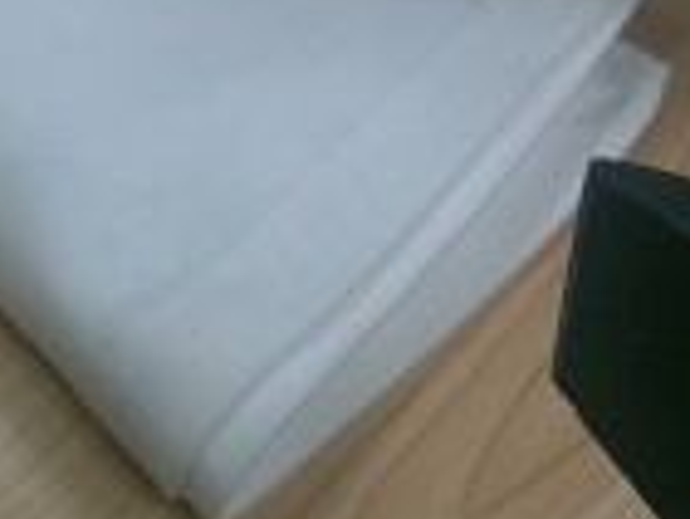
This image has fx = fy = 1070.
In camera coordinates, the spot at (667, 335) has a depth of 9 cm.
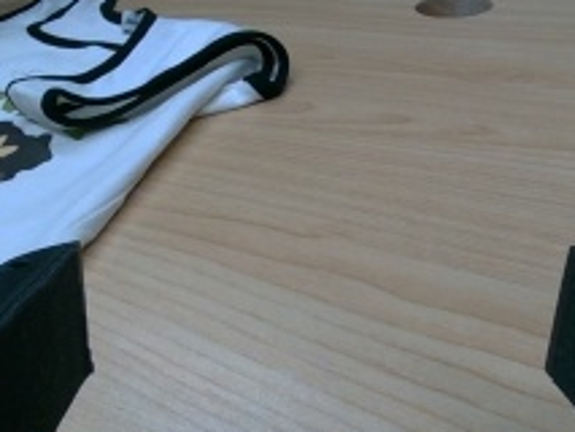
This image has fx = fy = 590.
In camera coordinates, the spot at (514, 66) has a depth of 31 cm.
